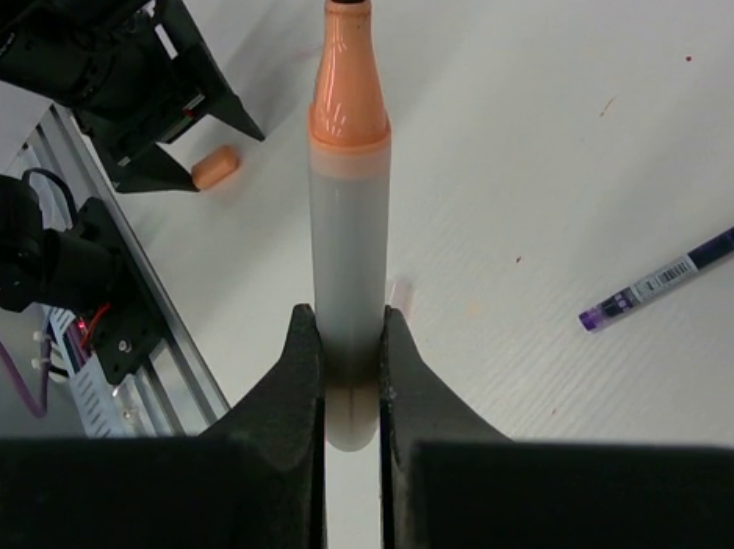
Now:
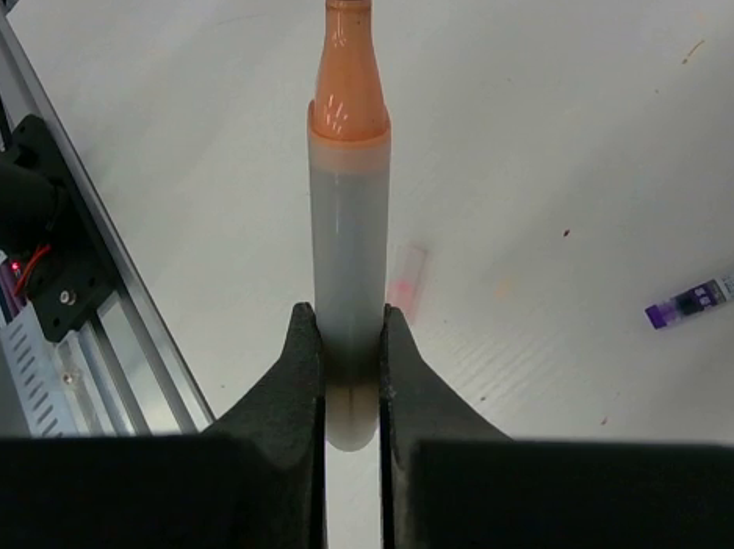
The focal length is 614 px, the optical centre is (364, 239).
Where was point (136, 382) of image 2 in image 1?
[183, 414]
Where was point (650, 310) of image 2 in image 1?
[582, 316]
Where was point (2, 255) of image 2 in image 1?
[71, 316]
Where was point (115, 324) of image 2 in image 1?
[164, 366]
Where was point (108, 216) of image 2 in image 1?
[157, 276]
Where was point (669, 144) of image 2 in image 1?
[592, 182]
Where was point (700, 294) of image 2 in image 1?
[618, 299]
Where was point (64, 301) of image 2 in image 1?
[122, 349]
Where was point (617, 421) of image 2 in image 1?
[563, 409]
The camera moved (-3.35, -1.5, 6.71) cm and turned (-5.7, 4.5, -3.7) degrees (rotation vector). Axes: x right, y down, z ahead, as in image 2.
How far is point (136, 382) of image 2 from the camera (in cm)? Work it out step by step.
Same point in image 1: (183, 414)
Lens distortion: small
With the camera's turn undone = (183, 414) rotated by (5.7, -4.5, 3.7) degrees = (125, 340)
Shift in y = 340 - 382 = -42 px
Pixels from centre = 340 - 239 = 101 px
Depth = (focal length * move down - pixels from centre * move ahead) / shift = (614 * (-1.5) - 101 * 6.71) / (-42) = (-921 - 677.71) / (-42) = -1598.71 / (-42) = 38.1 cm
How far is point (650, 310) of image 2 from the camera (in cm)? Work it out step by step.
Same point in image 1: (582, 316)
Lens distortion: small
With the camera's turn undone = (582, 316) rotated by (5.7, -4.5, 3.7) degrees = (524, 265)
Shift in x = 524 - 650 = -126 px
Pixels from centre = 524 - 364 = 160 px
Depth = (focal length * move right - pixels from centre * move ahead) / shift = (614 * (-3.35) - 160 * 6.71) / (-126) = (-2056.9 - 1073.6) / (-126) = -3130.5 / (-126) = 24.8 cm
